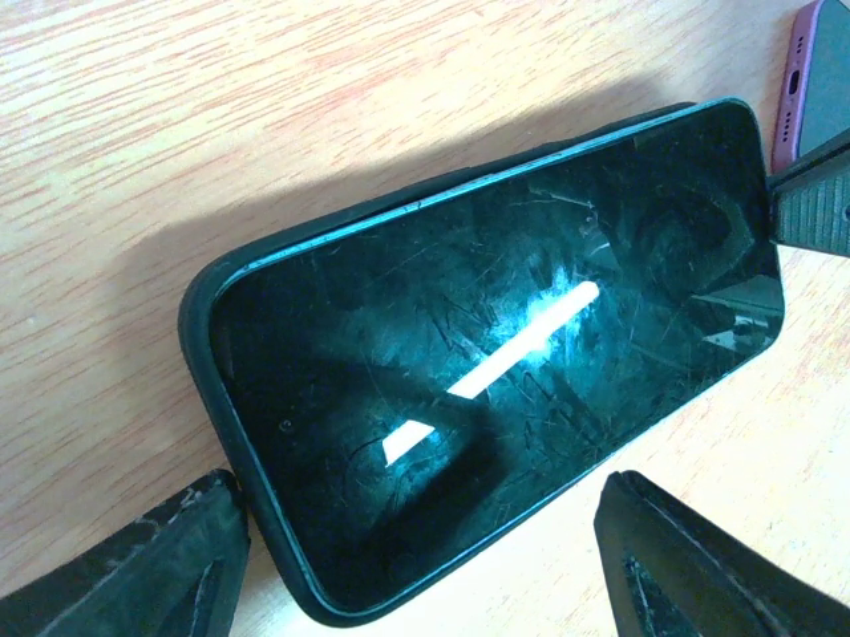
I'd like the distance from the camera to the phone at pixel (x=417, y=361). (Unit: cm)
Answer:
Approximately 10.3 cm
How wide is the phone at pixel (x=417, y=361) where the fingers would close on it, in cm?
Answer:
Approximately 7.5 cm
